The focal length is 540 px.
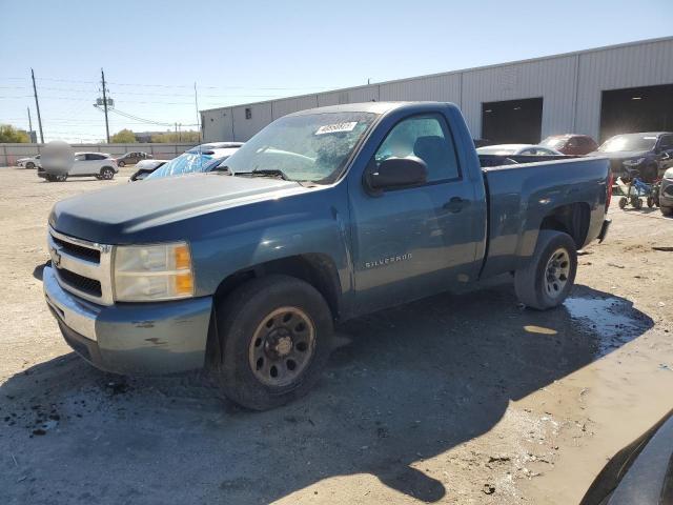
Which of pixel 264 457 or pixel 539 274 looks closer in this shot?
pixel 264 457

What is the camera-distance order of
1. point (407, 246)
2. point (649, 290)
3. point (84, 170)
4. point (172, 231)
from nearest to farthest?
1. point (172, 231)
2. point (407, 246)
3. point (649, 290)
4. point (84, 170)

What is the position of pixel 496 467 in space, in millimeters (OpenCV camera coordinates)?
(881, 1181, 2961)

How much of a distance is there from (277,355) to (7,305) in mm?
3807

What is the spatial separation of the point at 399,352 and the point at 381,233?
124 cm

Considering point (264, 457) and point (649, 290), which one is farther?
point (649, 290)

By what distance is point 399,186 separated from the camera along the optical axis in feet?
12.8

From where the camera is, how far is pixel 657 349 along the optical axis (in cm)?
459

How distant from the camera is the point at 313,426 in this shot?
335 centimetres

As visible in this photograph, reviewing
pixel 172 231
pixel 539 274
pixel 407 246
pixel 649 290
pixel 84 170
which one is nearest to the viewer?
pixel 172 231

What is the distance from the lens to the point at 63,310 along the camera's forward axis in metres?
3.31

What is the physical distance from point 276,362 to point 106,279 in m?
1.17

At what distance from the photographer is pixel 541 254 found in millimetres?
5191

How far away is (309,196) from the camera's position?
3438 millimetres

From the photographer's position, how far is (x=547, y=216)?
545 cm

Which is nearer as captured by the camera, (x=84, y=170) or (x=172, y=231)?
(x=172, y=231)

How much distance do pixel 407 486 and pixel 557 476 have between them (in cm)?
83

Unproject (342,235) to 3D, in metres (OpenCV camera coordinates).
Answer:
(0.04, -0.11, 3.55)

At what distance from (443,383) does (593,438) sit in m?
1.04

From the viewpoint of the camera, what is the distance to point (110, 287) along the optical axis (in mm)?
2992

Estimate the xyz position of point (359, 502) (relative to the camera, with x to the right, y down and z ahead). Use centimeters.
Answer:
(11, 124, 267)

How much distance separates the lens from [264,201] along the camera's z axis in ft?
10.7

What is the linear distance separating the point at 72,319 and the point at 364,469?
1.91m
